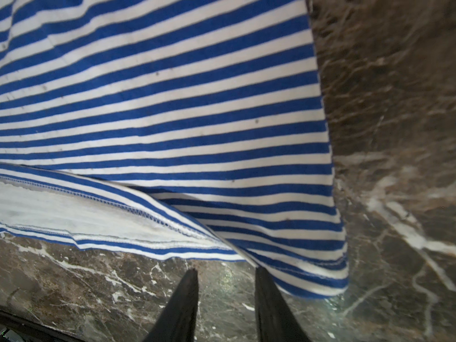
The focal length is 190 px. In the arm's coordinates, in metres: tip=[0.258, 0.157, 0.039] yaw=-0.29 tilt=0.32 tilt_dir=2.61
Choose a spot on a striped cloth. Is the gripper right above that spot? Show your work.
Striped cloth: at (151, 107)
Spot straight below the gripper: (240, 241)
Error right in the image ≈ -0.051 m
Error up in the image ≈ 0.072 m
Image right, in the arm's axes = (cos(yaw), sin(yaw)) = (cos(-0.29), sin(-0.29)) = (0.958, -0.286)
Image up, in the arm's axes = (-sin(yaw), cos(yaw)) = (0.286, 0.958)
Move = error right * image right + error up * image up = -0.051 * (0.958, -0.286) + 0.072 * (0.286, 0.958) = (-0.028, 0.084) m
New position = tip + move = (0.258, 0.157) + (-0.028, 0.084) = (0.230, 0.241) m
Distance to move = sqrt((-0.028)^2 + 0.084^2) = 0.089 m
Lined up (within 0.02 m)? 0.089 >= 0.02, so no
